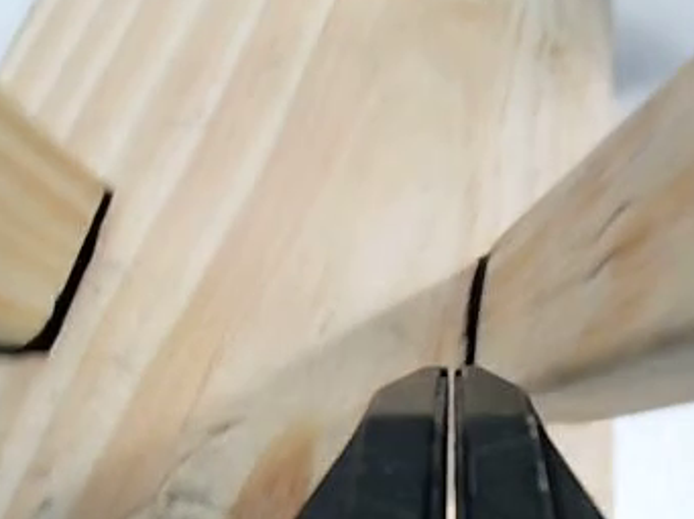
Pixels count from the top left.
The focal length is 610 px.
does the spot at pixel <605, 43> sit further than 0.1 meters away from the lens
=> Yes.
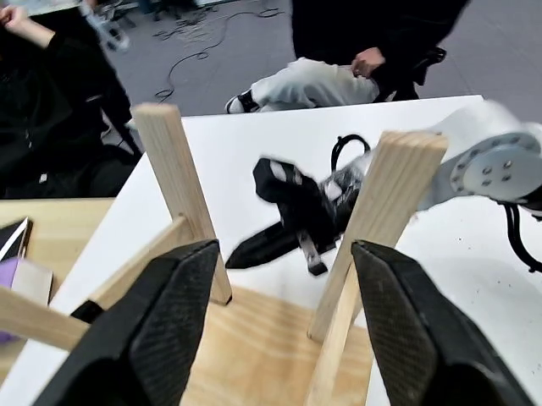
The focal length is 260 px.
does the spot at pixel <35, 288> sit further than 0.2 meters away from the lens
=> Yes.
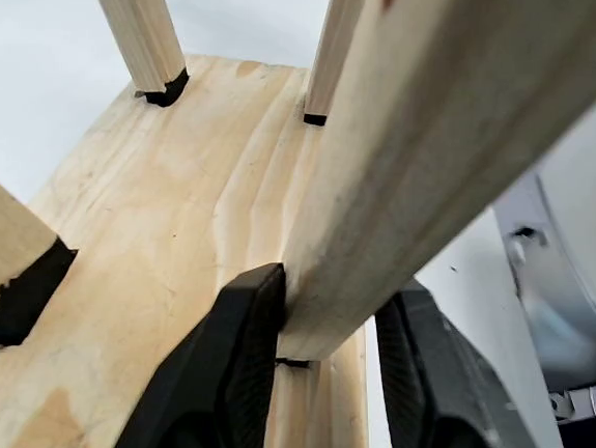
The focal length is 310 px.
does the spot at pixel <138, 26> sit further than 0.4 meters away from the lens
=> No.
